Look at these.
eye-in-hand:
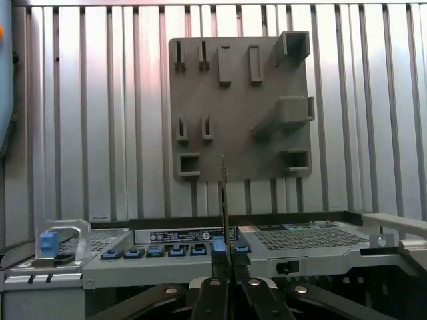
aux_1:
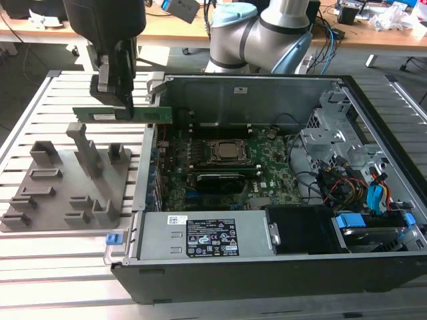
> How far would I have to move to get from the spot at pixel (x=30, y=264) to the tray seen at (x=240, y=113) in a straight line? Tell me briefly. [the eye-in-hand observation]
approx 307 mm
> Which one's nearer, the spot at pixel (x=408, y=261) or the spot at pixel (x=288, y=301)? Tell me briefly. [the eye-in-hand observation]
The spot at pixel (x=288, y=301) is the nearer one.
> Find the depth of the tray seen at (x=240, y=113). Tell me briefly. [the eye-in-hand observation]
Approximately 394 mm.
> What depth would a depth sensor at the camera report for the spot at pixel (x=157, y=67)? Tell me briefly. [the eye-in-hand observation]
Close to 399 mm.
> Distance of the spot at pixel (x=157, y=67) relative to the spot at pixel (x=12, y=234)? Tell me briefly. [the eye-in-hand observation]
About 321 mm.
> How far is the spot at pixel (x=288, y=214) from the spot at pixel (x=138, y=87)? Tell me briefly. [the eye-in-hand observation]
My estimate is 290 mm.
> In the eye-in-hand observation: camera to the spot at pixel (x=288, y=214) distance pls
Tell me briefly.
Looks like 380 mm.
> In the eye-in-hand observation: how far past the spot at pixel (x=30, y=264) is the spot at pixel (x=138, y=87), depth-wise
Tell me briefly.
Estimated 172 mm.
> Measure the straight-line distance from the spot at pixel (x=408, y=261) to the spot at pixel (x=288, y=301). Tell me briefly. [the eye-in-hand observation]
They're about 210 mm apart.
